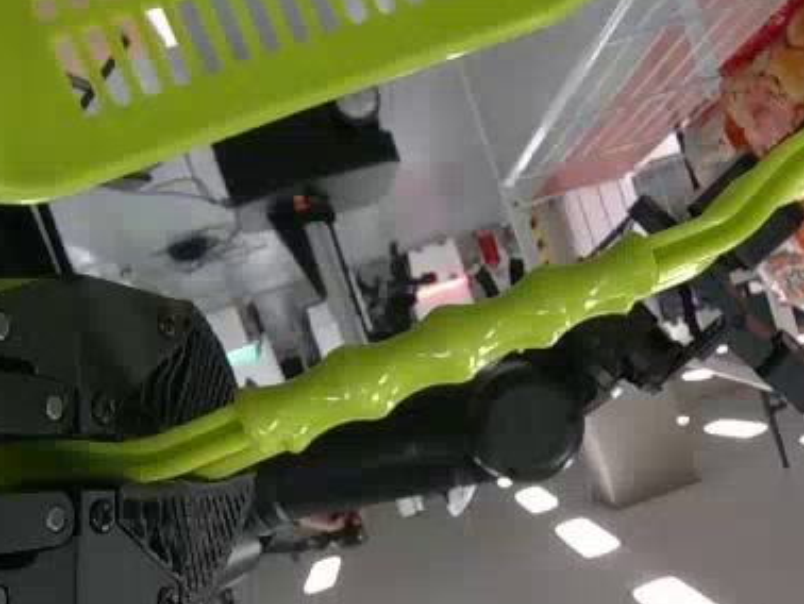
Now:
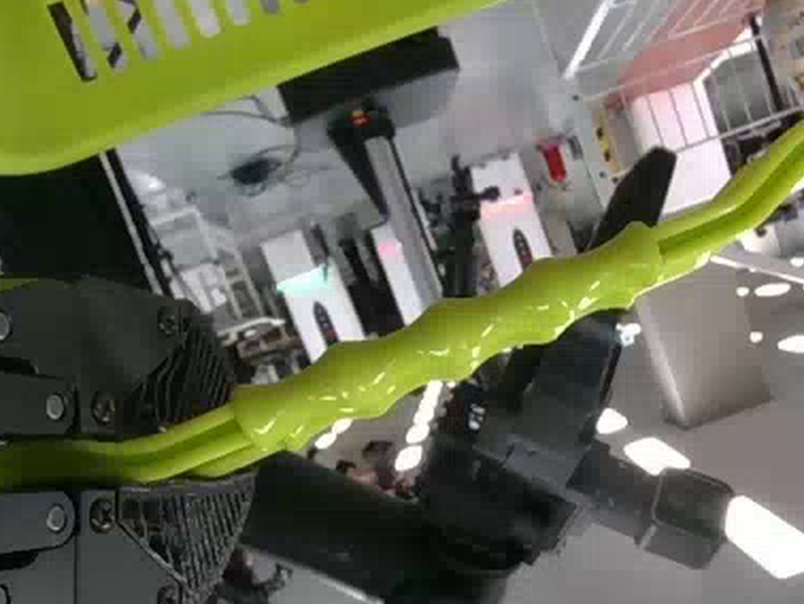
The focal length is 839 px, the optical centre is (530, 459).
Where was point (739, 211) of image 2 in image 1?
moved
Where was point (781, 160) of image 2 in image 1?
moved
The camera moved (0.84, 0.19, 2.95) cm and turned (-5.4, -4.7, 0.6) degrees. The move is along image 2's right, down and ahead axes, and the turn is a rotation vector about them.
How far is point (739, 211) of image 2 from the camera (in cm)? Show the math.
Same point in image 1: it moved, so can't triangulate
Estimated depth ≈ 15.3 cm
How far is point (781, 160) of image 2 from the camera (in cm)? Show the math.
Same point in image 1: it moved, so can't triangulate
Estimated depth ≈ 15.4 cm
